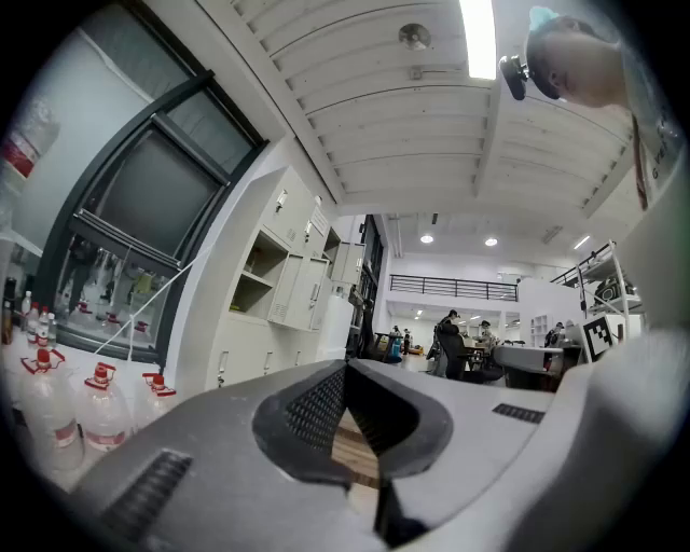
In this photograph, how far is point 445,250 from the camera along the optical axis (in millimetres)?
6138

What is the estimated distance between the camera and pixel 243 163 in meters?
1.293

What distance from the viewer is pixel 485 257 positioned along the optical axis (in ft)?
19.457

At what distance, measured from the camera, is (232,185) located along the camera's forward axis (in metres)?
1.144

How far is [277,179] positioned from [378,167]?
1495 millimetres

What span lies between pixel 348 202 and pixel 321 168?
2.068 feet

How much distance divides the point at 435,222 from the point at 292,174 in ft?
17.951

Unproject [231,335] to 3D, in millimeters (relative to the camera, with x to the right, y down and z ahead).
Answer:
(-564, 291, 666)

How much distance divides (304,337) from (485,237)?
7.162m

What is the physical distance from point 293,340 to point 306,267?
54.4 centimetres

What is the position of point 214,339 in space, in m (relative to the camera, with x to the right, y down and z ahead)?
(-0.602, 0.286, 0.586)

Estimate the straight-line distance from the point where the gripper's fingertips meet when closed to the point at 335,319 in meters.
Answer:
1.517

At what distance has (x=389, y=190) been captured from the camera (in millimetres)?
2093

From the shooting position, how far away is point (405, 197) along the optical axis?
1.983m

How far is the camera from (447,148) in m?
1.314

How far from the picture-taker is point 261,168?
1163 millimetres

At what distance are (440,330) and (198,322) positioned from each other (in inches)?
101.10

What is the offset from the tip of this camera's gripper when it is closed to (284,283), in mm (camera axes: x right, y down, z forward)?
(-391, -11, 836)

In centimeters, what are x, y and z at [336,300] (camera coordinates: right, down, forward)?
(-10.0, 23.3, 154.2)

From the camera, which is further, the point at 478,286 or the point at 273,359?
the point at 478,286

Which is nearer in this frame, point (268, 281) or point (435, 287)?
point (268, 281)

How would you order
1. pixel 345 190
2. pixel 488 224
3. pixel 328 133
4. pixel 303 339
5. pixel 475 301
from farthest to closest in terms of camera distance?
pixel 475 301
pixel 488 224
pixel 345 190
pixel 328 133
pixel 303 339

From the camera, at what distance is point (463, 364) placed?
61.15 inches

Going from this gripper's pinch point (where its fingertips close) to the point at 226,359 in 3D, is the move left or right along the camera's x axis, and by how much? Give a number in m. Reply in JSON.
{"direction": "left", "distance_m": 0.599}

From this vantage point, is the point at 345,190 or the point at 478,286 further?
the point at 478,286

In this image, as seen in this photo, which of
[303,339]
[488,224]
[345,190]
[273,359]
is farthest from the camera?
[488,224]

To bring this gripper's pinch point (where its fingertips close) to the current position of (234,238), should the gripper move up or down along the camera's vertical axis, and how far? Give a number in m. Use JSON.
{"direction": "up", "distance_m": 0.261}
